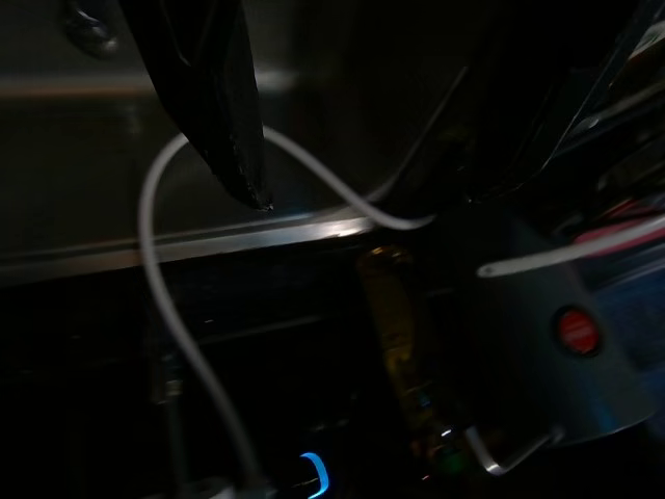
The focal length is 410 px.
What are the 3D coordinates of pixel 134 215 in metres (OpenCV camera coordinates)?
(-0.197, -0.045, 0.408)

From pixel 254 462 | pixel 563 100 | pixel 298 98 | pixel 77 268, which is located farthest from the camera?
pixel 298 98

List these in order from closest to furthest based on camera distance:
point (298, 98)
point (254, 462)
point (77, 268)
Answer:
point (254, 462), point (77, 268), point (298, 98)

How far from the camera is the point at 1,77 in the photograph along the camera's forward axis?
1.324 ft

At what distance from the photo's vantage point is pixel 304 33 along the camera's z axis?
45.2 cm

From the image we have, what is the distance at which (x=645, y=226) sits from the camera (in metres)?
0.351

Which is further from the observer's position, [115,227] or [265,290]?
[265,290]

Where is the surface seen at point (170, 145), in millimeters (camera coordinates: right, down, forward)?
(-166, -120, 423)

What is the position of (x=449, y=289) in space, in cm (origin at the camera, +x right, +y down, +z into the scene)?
(12.8, 3.2, 44.3)

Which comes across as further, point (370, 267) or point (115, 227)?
point (370, 267)

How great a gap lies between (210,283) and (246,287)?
44 mm

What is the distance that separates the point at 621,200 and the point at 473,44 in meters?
0.165

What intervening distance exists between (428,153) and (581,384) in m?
0.243

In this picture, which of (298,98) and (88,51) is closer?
(88,51)

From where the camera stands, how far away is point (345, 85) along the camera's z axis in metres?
0.457

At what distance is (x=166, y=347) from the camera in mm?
397

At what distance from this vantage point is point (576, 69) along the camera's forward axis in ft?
0.212

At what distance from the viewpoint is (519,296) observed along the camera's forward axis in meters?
0.386

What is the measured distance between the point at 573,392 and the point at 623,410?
0.045 m

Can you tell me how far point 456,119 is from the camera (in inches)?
12.95

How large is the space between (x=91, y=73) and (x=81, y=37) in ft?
0.125

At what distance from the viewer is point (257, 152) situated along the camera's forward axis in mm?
91

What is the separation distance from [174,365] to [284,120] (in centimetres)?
28.9
